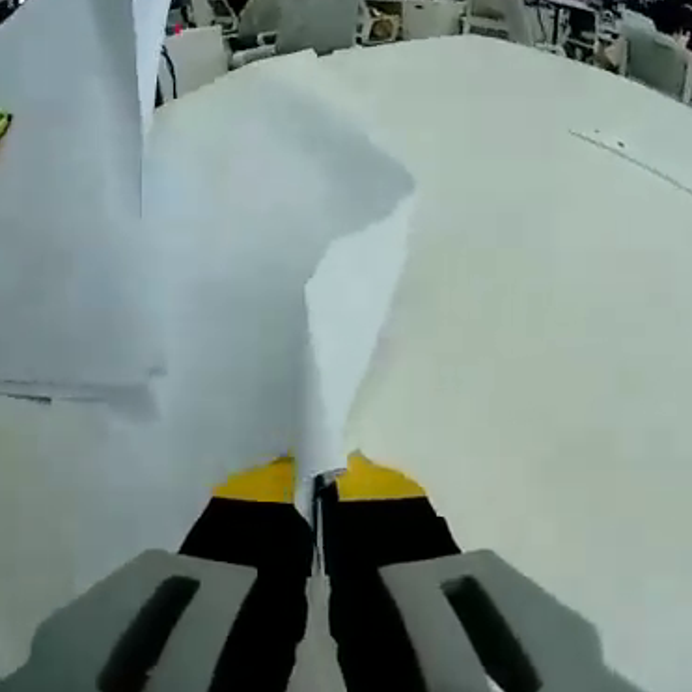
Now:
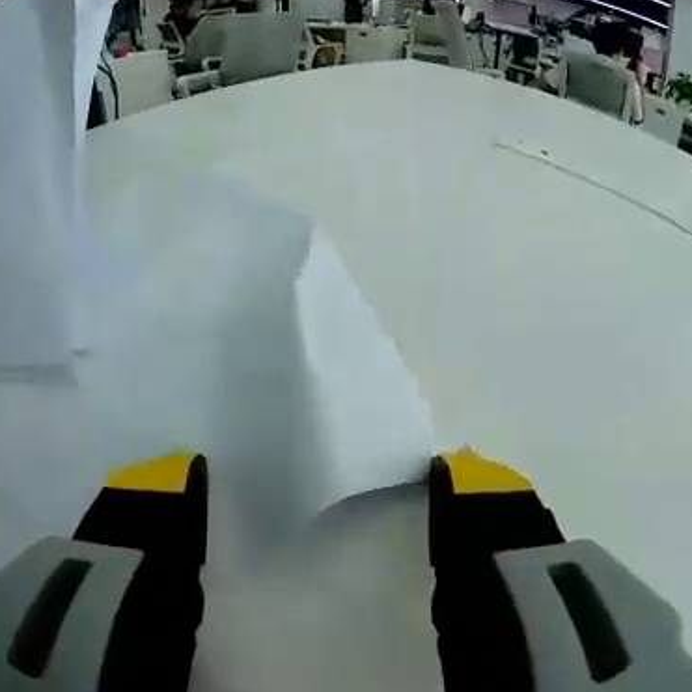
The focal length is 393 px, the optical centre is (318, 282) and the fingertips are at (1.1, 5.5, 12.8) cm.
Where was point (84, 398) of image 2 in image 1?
[163, 413]
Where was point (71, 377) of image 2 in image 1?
[147, 394]
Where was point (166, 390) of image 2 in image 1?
[251, 407]
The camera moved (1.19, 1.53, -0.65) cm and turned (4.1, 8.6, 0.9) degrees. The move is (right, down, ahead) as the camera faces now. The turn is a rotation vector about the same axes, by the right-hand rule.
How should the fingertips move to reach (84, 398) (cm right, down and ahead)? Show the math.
In image 1: (163, 413)
Lens distortion: too large to triangulate
Depth ≈ 13.8 cm
Right of the camera ≈ -9.7 cm
Down from the camera ≈ 4.8 cm
Offset = (right, down, depth) − fingertips = (-9.7, 4.8, 13.8) − (1.1, 5.5, 12.8) = (-10.8, -0.7, 1.0) cm
Would the fingertips close on that exact spot? no
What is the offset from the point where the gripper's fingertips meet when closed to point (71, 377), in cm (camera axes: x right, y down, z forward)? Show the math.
In image 1: (147, 394)
Lens distortion: too large to triangulate
Depth ≈ 14.6 cm
Right of the camera ≈ -10.9 cm
Down from the camera ≈ 4.2 cm
Offset = (right, down, depth) − fingertips = (-10.9, 4.2, 14.6) − (1.1, 5.5, 12.8) = (-12.0, -1.3, 1.8) cm
Would the fingertips close on that exact spot? no
